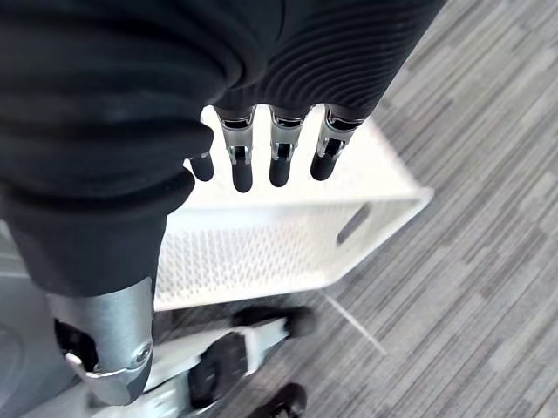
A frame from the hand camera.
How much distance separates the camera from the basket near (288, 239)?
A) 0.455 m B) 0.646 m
A
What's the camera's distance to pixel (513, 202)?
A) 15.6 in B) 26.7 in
B
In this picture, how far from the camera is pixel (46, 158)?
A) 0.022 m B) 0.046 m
B
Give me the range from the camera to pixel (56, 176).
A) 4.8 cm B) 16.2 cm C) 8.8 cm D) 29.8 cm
A
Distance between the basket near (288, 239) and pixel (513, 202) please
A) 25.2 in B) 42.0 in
A
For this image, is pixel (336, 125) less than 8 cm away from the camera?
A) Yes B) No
B
